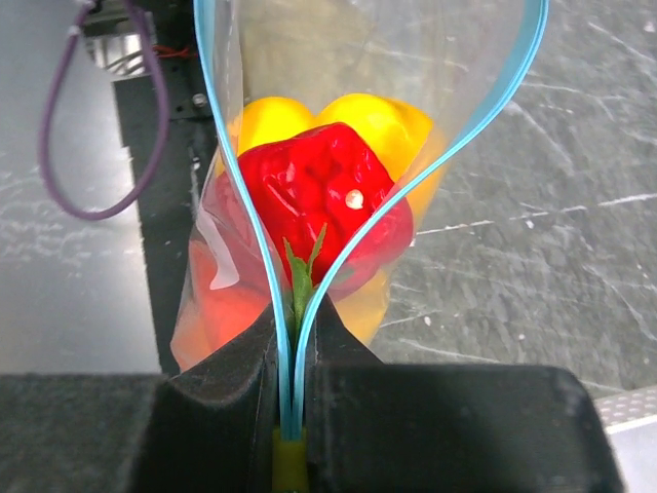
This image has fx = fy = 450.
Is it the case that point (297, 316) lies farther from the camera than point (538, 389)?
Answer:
Yes
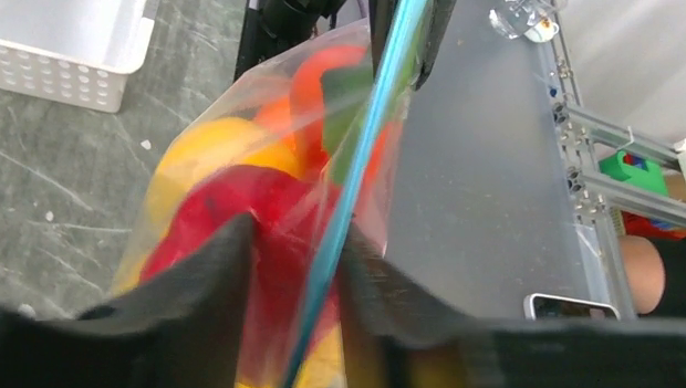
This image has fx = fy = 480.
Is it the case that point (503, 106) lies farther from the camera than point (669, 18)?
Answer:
No
